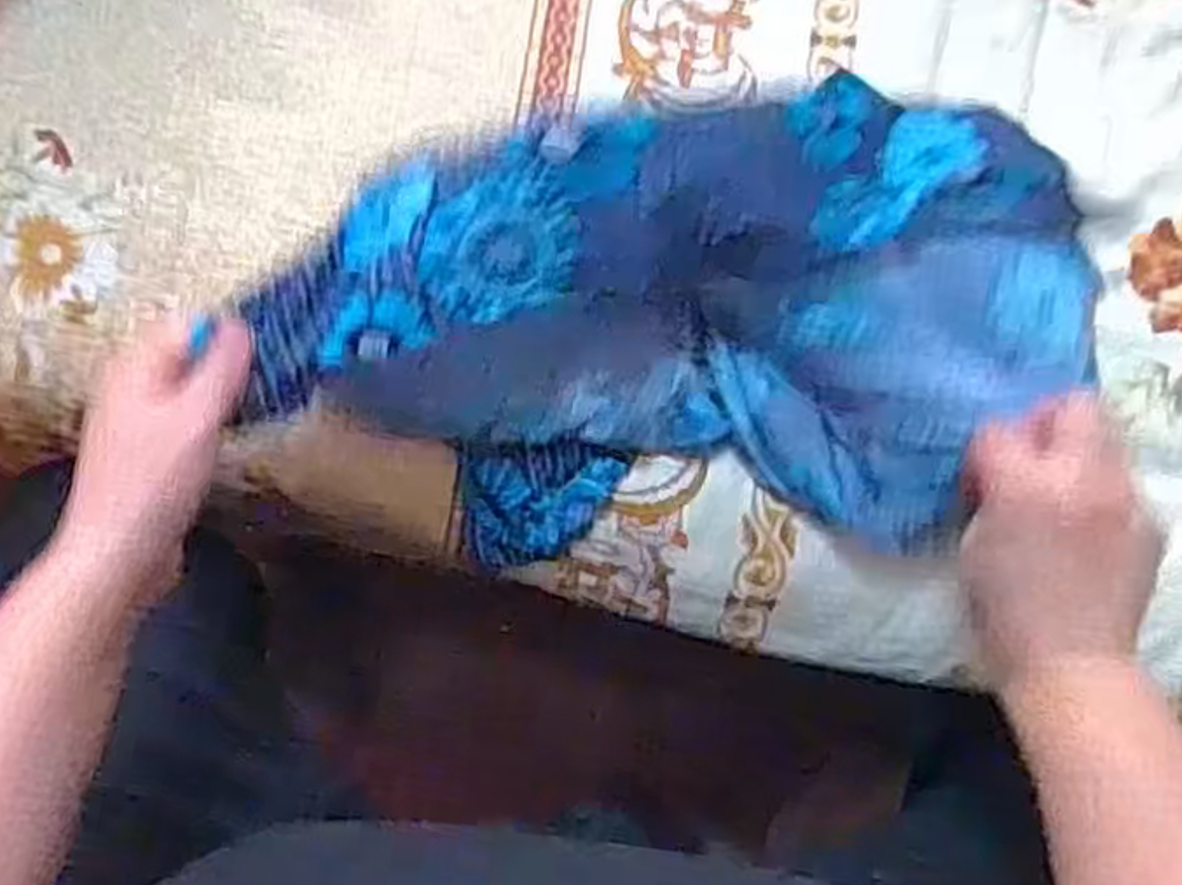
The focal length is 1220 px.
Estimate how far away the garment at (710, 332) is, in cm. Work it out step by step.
Opposite edges: (247, 332), (1097, 289)
Physical size: about 38.0 cm
Apparent size = sqrt((1097 - 247)^2 + (332 - 289)^2) = 851 px
Distance from the camera = focal length * physical size / apparent size = 1220 * 38.0 / 851 = 54.5 cm
